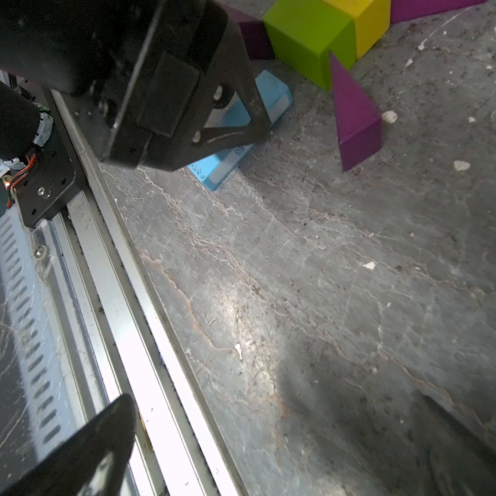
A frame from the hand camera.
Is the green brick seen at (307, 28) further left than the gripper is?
no
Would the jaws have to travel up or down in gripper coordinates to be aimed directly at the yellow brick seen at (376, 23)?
up
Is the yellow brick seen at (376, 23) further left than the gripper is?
no
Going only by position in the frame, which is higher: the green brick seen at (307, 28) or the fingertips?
the green brick seen at (307, 28)
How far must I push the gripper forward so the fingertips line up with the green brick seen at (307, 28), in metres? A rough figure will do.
0.15m
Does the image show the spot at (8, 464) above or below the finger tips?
below
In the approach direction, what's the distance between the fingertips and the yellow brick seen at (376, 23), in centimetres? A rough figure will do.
16cm
